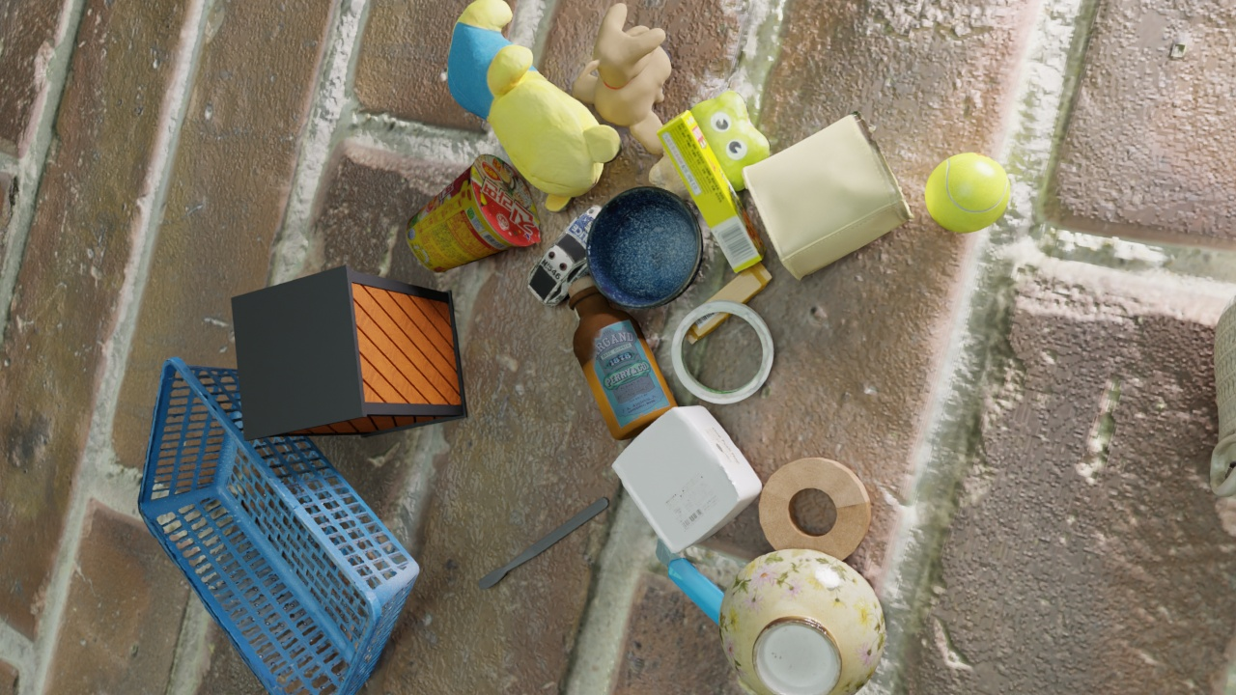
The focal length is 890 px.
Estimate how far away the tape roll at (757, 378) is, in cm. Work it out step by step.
Opposite edges: (670, 352), (774, 352)
Physical size parallel to the image plane ≈ 9.6 cm
Size in pixels = 774 − 670 = 104 px
Depth = focal length × physical size ÷ size in pixels = 890 × 9.6 ÷ 104 = 82.2 cm
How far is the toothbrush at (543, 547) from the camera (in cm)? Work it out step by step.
Opposite edges: (479, 587), (609, 499)
Physical size parallel to the image plane ≈ 15.8 cm
Size in pixels = √((609 − 479)² + (587 − 499)²) = 157 px
Depth = focal length × physical size ÷ size in pixels = 890 × 15.8 ÷ 157 = 89.6 cm
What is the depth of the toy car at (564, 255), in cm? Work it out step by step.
Opposite edges: (601, 208), (531, 292)
Physical size parallel to the image plane ≈ 10.9 cm
Size in pixels = √((601 − 531)² + (292 − 208)²) = 109 px
Depth = focal length × physical size ÷ size in pixels = 890 × 10.9 ÷ 109 = 89.0 cm
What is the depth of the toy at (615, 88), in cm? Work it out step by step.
Opposite edges: (572, 87), (663, 148)
Physical size parallel to the image plane ≈ 10.4 cm
Size in pixels = √((663 − 572)² + (148 − 87)²) = 110 px
Depth = focal length × physical size ÷ size in pixels = 890 × 10.4 ÷ 110 = 84.1 cm
